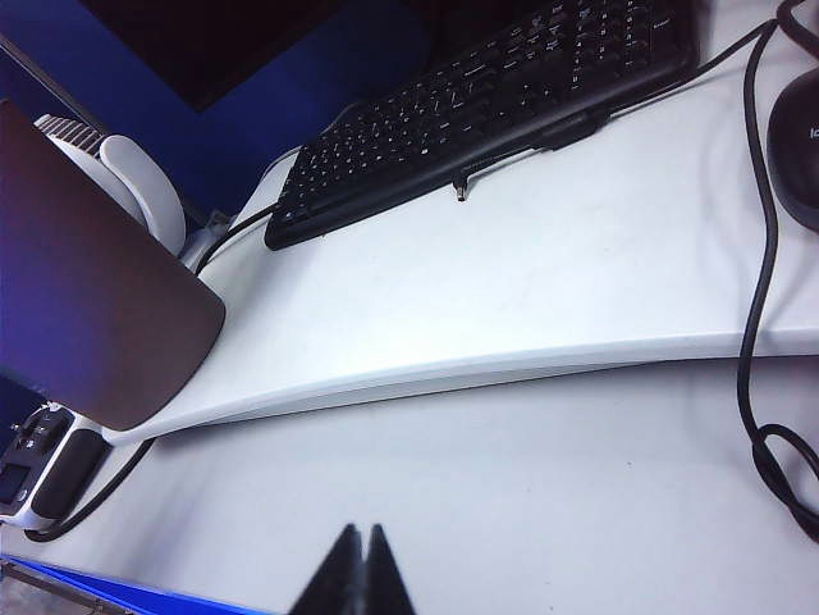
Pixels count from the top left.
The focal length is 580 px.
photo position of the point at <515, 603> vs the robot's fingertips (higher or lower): lower
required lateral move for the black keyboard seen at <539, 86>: right
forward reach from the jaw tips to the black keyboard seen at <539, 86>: 39.3 cm
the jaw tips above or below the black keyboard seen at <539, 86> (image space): below
